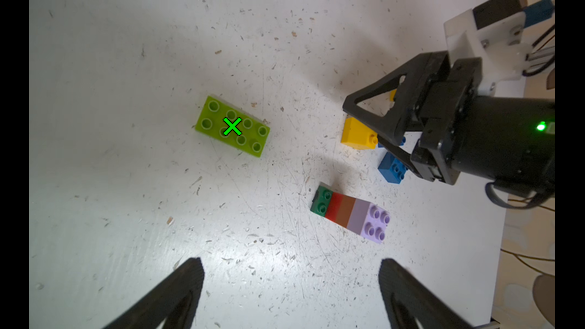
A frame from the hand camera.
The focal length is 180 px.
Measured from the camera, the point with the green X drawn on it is 17.2 cm away.
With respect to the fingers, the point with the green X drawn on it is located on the left.
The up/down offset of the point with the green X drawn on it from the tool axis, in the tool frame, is 4.1 cm up.
